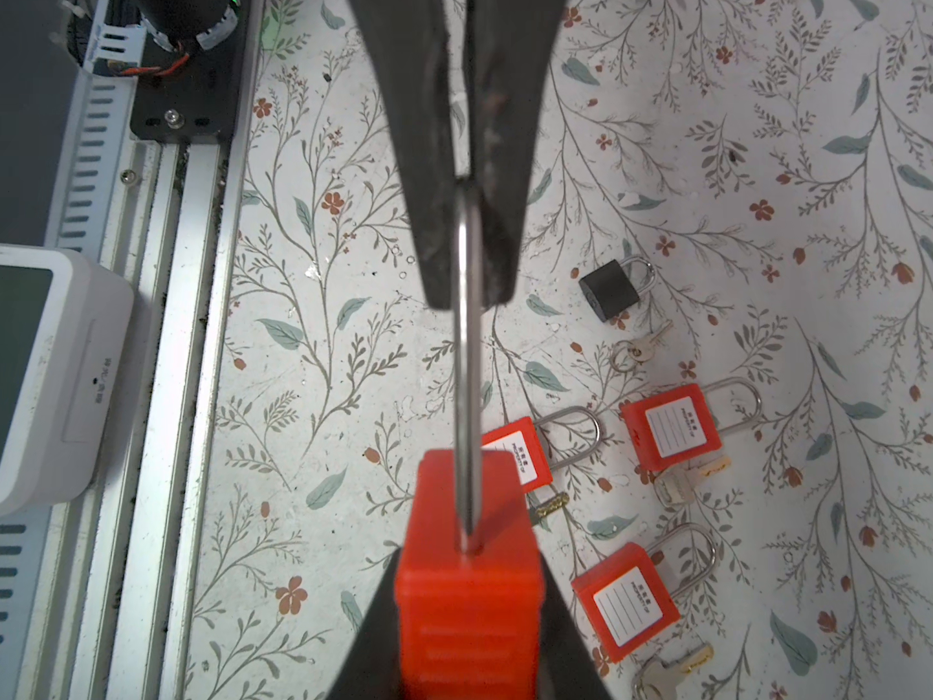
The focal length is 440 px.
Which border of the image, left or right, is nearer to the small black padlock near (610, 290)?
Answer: right
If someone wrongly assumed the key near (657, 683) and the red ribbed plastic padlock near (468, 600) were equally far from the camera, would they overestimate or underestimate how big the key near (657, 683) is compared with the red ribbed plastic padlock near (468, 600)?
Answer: underestimate
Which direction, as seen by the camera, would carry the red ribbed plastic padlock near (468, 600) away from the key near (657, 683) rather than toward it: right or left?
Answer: left
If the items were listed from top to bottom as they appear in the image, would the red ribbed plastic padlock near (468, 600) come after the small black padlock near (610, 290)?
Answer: yes
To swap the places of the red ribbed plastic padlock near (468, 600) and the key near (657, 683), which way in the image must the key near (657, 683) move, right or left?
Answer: left
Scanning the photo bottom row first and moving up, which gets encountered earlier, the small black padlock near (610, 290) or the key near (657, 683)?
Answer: the key
